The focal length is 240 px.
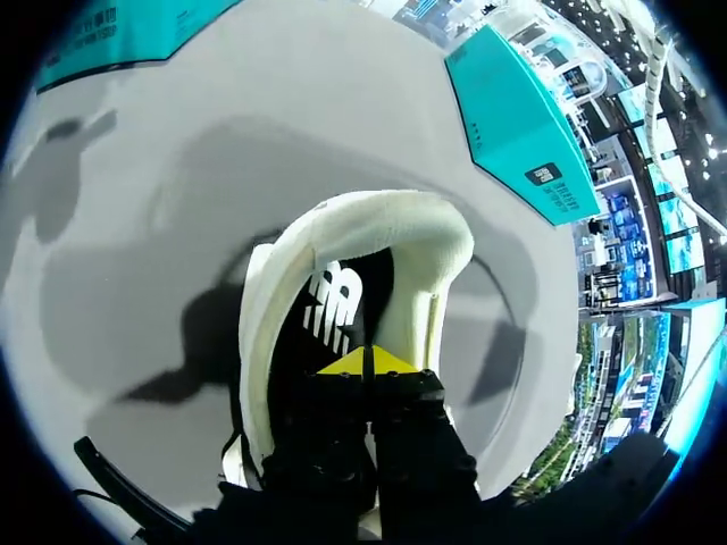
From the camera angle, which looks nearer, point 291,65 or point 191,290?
point 191,290

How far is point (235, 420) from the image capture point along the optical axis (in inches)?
4.63

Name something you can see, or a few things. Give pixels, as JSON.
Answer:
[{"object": "black insole", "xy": [329, 304]}, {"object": "shoe", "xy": [342, 250]}]

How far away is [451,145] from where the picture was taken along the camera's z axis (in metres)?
0.279

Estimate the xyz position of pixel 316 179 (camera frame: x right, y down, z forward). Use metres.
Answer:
(-0.041, -0.065, 0.179)

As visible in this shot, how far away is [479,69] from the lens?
0.890ft

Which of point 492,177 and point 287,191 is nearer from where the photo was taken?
point 287,191

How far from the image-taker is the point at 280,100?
0.172m

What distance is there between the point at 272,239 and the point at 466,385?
23.9 cm

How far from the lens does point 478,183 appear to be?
29.3 centimetres

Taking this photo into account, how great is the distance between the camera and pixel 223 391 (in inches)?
4.69

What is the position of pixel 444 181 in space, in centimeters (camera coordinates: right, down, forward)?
(8.7, -9.3, 25.5)

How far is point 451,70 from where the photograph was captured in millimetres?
333

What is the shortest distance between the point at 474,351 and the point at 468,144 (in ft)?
0.922

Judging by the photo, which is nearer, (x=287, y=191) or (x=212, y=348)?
(x=212, y=348)

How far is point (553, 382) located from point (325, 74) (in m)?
0.697

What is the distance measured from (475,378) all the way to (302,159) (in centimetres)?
28.3

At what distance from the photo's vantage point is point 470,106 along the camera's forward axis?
0.296 m
